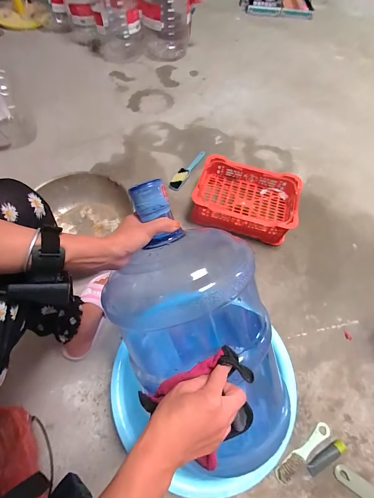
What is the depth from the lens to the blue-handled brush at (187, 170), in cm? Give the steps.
Edge pixels: (202, 151), (172, 190)
Real size across the line of sight: about 18.9 cm
Size in the image = sqrt((202 - 172)^2 + (190 - 151)^2) = 49 px
Focal length: about 250 px
Distance = focal length * real size / size in the image = 250 * 18.9 / 49 = 96.4 cm
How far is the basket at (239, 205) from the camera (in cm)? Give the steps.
Edge pixels: (191, 192), (298, 219)
Real size across the line of sight: about 37.0 cm
Size in the image = sqrt((298 - 191)^2 + (219 - 192)^2) = 110 px
Distance = focal length * real size / size in the image = 250 * 37.0 / 110 = 84.1 cm
